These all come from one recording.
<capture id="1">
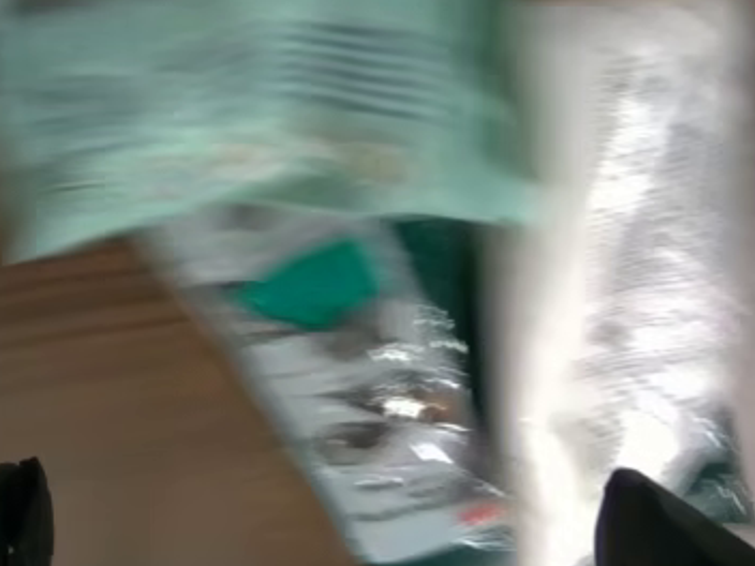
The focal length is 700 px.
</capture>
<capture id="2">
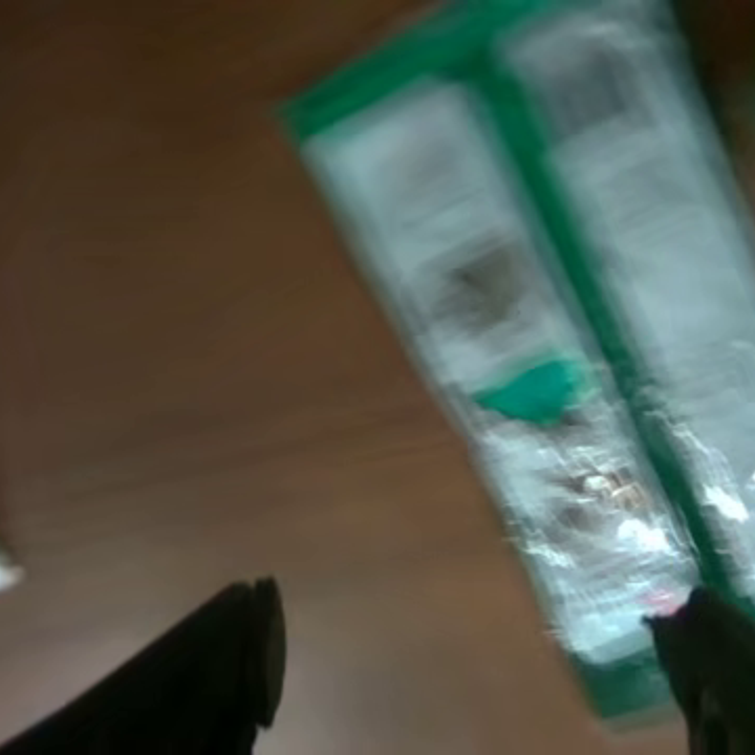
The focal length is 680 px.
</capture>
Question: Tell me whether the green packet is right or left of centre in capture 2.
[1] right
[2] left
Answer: [1]

